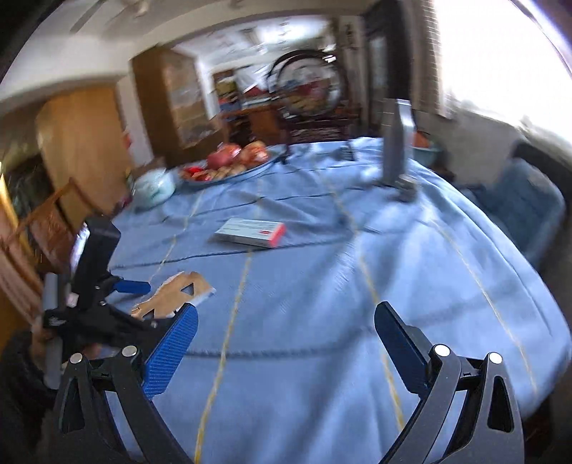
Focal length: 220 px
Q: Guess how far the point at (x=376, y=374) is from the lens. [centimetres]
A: Approximately 15.1 cm.
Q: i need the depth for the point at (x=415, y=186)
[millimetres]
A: Approximately 353 mm.
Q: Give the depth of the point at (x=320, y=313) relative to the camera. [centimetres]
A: Approximately 21.5 cm.
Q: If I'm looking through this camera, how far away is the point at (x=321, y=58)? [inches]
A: Approximately 18.3 in.
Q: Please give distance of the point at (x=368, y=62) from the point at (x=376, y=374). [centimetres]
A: Approximately 237.7 cm.
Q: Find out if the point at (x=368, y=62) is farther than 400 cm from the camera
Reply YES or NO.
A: NO.
